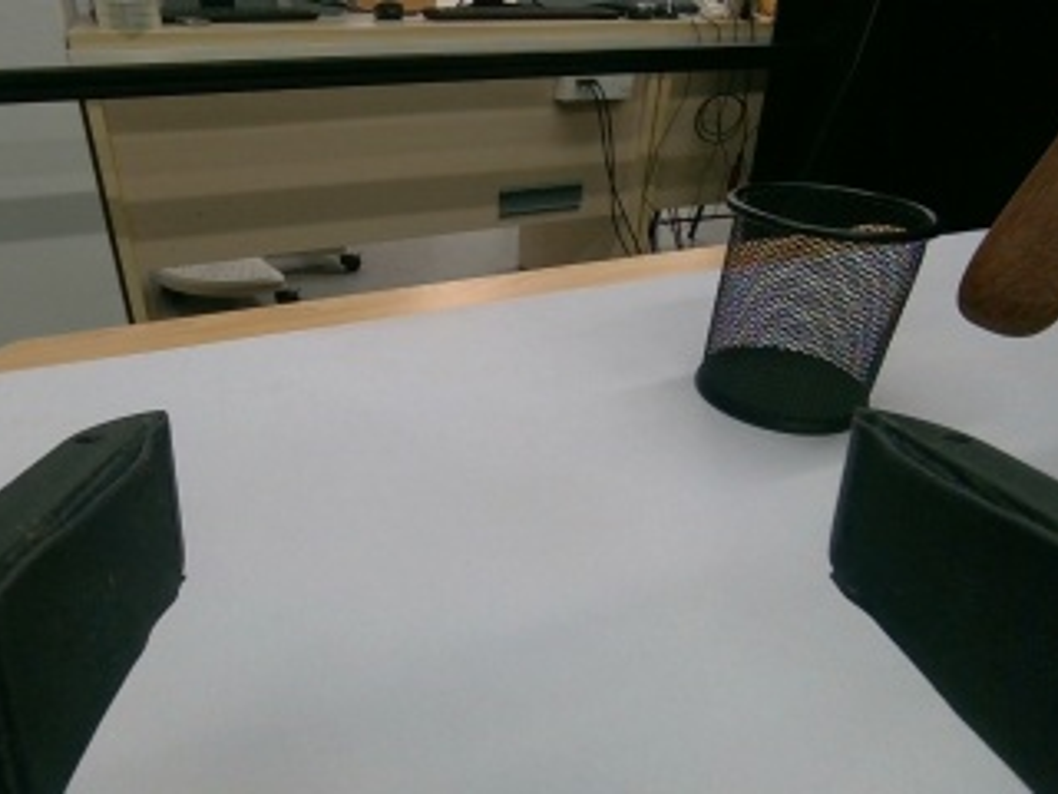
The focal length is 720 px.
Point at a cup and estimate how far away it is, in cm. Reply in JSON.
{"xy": [828, 239], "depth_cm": 29.4}
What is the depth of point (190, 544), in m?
0.272
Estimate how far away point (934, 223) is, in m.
0.304
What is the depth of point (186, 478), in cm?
30.8
